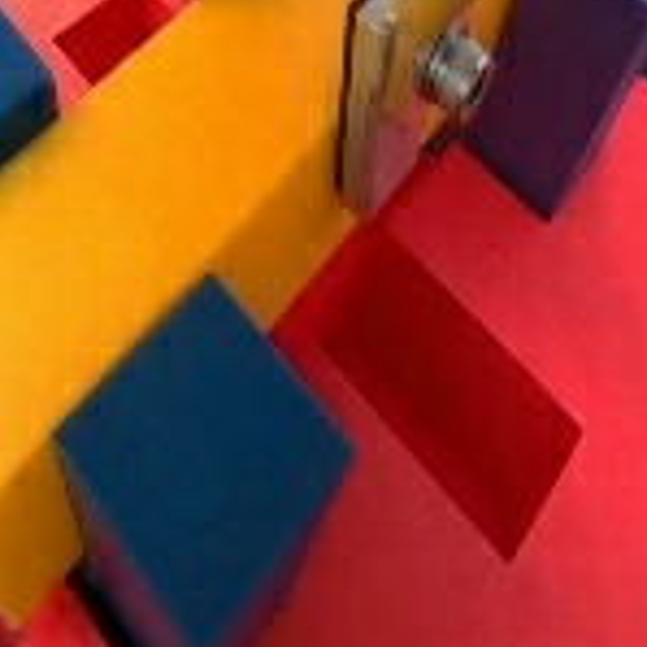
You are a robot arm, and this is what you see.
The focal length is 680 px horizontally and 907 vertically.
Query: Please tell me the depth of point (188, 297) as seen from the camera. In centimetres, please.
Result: About 10.3 cm.
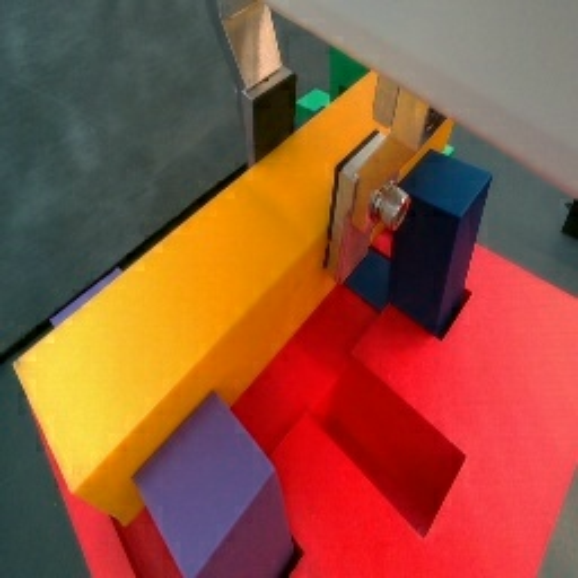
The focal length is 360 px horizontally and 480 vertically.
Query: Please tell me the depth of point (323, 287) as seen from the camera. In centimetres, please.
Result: About 14.7 cm.
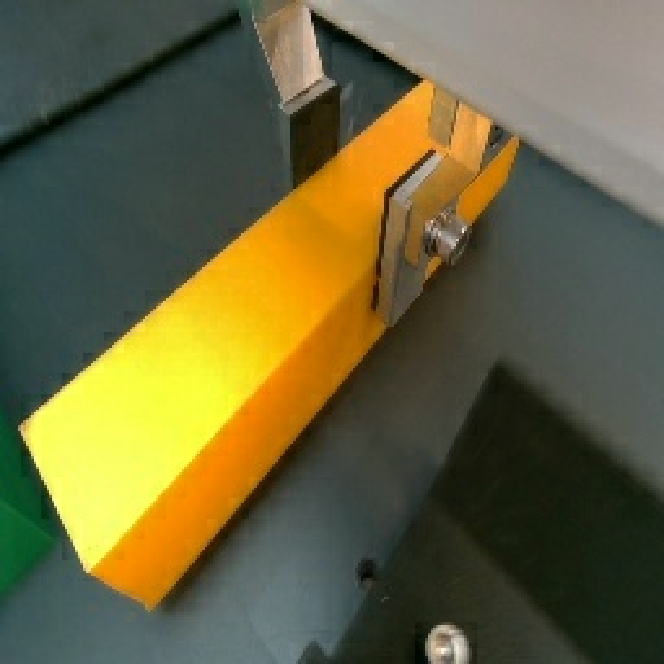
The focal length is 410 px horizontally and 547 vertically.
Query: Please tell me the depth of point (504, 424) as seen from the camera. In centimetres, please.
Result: About 11.8 cm.
